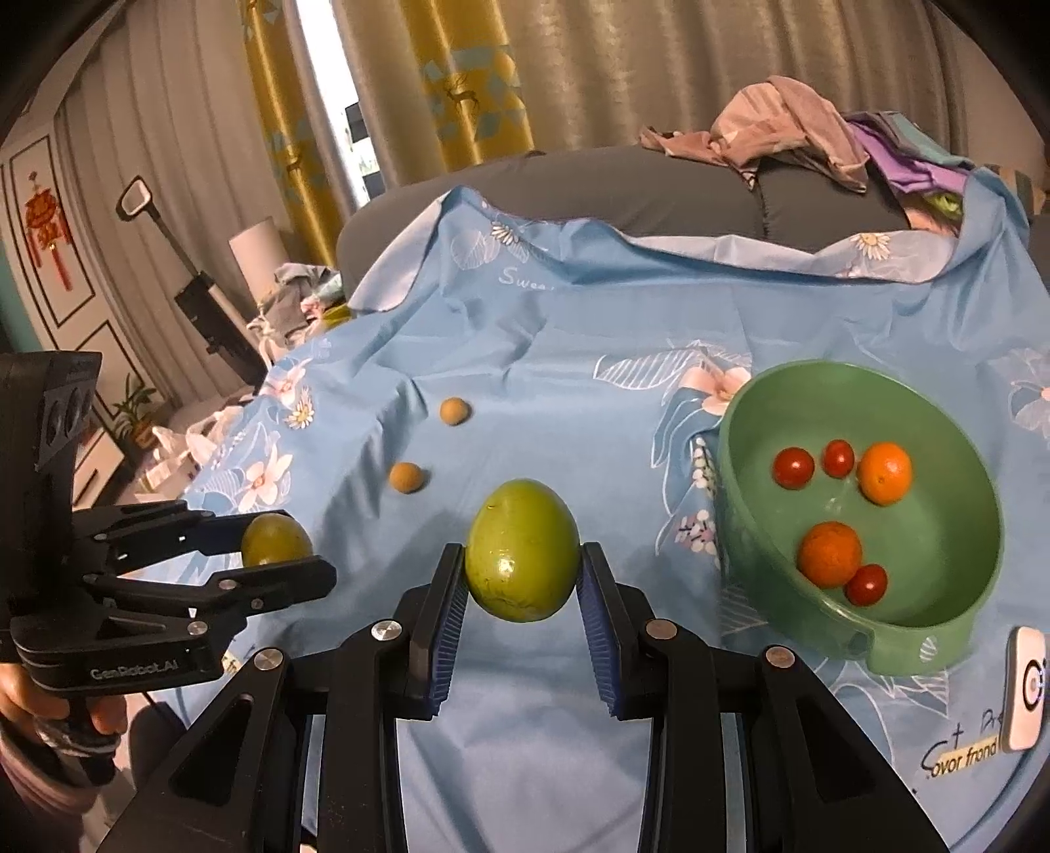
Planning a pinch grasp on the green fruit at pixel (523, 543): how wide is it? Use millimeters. about 31 mm
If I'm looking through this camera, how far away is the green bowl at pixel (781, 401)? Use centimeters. about 23.9 cm
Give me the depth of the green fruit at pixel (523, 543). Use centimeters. about 10.1 cm
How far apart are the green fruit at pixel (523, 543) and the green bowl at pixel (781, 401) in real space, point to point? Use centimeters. about 23.5 cm
